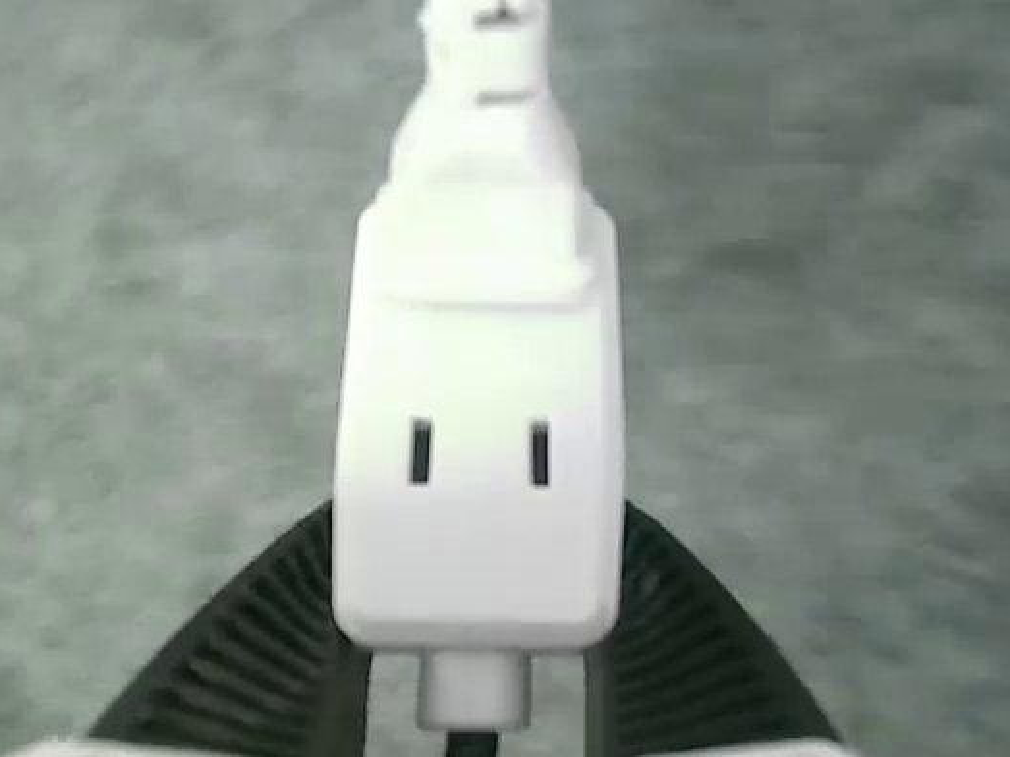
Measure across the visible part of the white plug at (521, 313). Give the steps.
Physical size ≈ 3.1 cm
Opposite edges: (350, 313), (618, 313)
Size in pixels = 618 - 350 = 268 px
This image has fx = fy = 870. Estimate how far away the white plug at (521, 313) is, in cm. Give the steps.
Depth = focal length · physical size / size in pixels = 870 · 3.1 / 268 = 10.1 cm
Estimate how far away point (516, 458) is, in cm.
9.7
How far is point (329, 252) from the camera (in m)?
0.19
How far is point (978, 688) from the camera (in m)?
0.20
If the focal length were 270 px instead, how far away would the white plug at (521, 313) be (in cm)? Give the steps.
Depth = focal length · physical size / size in pixels = 270 · 3.1 / 268 = 3.1 cm
